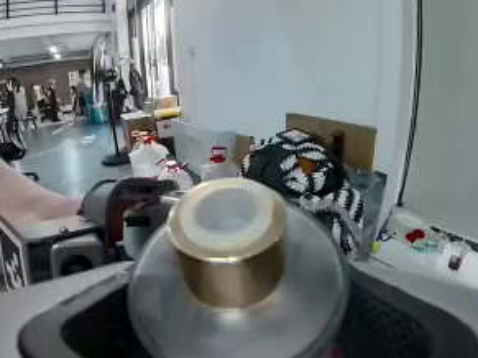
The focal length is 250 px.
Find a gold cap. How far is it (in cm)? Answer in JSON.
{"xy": [229, 252], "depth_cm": 6.6}
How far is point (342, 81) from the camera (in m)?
1.237
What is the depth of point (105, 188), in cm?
17.4
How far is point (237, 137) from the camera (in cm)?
204.7
